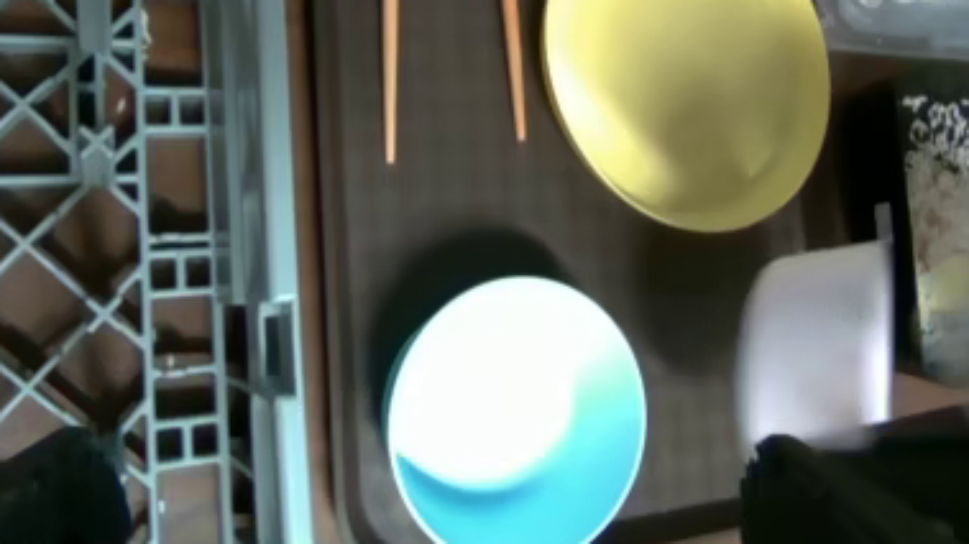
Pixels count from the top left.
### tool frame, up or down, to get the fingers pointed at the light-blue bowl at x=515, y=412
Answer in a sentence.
Shift down.

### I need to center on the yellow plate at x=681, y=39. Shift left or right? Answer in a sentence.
It's right for the yellow plate at x=681, y=39.

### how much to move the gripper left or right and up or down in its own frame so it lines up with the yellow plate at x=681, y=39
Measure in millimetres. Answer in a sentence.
Shift 138 mm to the right and 58 mm down.

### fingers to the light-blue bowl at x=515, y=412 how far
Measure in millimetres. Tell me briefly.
Approximately 306 mm.

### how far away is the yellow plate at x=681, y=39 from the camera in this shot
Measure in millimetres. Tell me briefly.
Approximately 455 mm.

